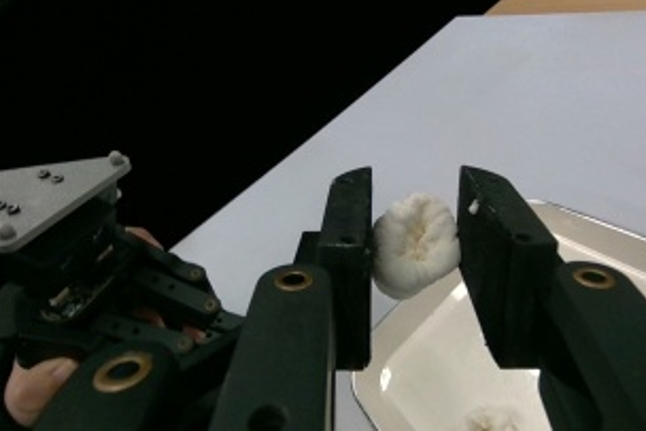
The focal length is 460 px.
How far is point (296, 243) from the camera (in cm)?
40.2
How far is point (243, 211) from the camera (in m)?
0.50
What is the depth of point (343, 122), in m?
0.55
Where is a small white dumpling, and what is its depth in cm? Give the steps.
Position in the image: (415, 243)
Opposite edges: (417, 194), (417, 291)
Span in the image = 291 - 194 = 97 px
Physical span ≈ 1.9 cm
Distance from the camera = focal length * physical span / span in the image = 460 * 1.9 / 97 = 9.0 cm
